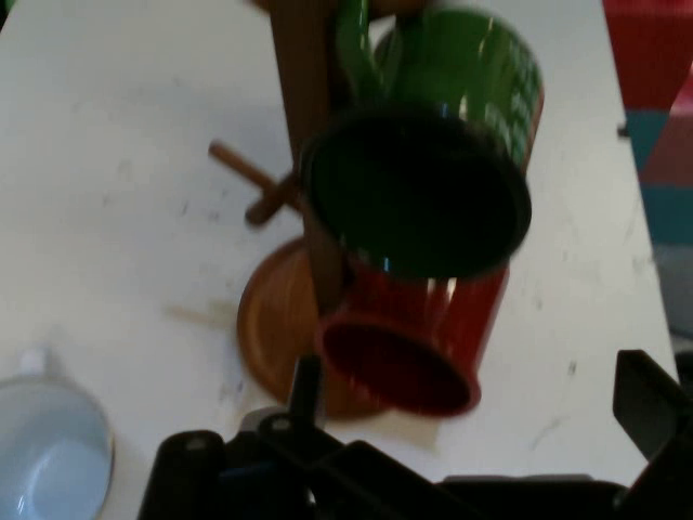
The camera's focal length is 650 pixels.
white mug position in the image: column 49, row 456
camera depth of the green mug at column 433, row 174 (cm): 29.6
